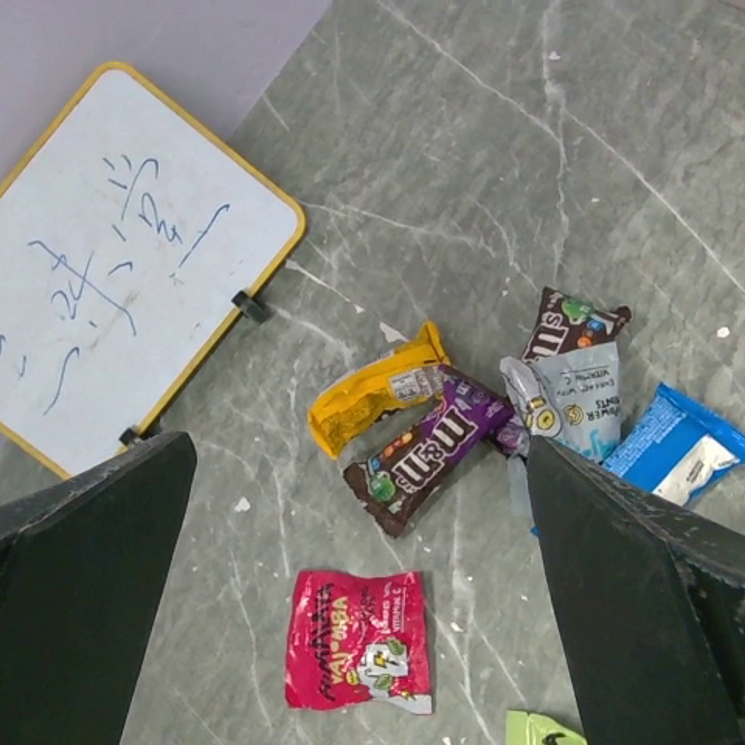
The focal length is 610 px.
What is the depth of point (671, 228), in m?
0.413
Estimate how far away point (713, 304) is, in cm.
38.8
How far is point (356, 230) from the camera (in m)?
0.514
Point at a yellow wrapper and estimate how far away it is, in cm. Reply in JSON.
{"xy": [399, 381], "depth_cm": 41.9}
